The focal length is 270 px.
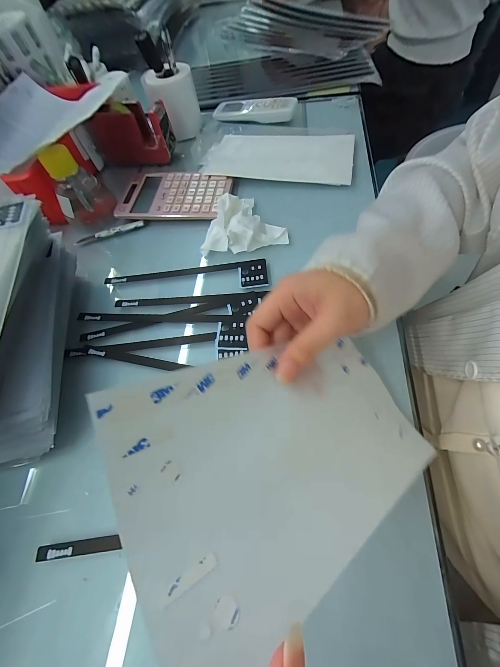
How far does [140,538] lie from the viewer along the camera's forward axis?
122 mm

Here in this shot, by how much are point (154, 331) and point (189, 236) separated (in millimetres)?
194

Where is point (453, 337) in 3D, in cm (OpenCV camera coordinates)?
(20.9, 0.4, 27.9)

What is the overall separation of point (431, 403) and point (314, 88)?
62.4 cm

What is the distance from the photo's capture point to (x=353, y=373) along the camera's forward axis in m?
0.246

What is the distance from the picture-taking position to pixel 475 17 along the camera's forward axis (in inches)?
26.63

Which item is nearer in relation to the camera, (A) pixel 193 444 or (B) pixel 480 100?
(A) pixel 193 444

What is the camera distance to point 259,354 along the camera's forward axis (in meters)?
0.202

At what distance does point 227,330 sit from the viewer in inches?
12.40

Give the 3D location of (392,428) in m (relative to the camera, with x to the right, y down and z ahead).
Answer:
(0.121, 0.080, 0.230)

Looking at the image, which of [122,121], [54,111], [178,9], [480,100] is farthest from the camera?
[480,100]

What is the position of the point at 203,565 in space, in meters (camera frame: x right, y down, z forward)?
(-0.021, 0.106, 0.124)

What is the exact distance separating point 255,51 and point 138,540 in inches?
40.97

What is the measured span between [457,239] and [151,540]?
306mm

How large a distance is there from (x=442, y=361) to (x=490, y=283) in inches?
3.53

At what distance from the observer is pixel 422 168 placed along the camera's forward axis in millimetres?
281

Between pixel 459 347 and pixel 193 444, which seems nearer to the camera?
pixel 193 444

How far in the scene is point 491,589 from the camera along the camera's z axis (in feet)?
0.830

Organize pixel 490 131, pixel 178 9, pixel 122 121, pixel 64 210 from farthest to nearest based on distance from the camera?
pixel 178 9 > pixel 122 121 > pixel 64 210 > pixel 490 131

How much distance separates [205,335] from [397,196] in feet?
0.810

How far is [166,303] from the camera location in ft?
1.135

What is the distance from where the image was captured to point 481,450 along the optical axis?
25.0 cm

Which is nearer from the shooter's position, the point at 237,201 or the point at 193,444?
the point at 193,444
